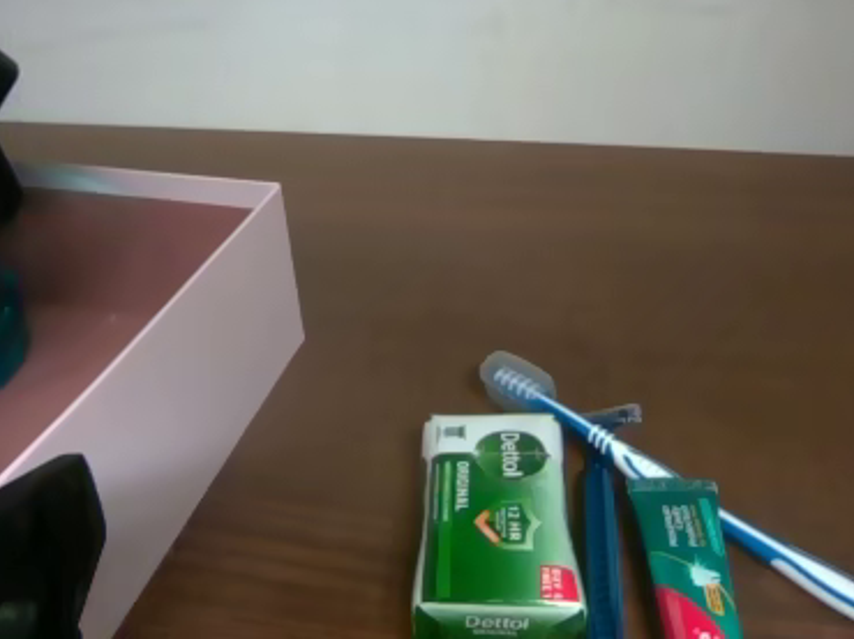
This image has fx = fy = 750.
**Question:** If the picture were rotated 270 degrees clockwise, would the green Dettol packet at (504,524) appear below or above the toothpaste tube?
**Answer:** below

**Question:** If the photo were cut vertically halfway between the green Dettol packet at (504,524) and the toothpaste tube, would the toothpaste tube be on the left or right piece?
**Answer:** right

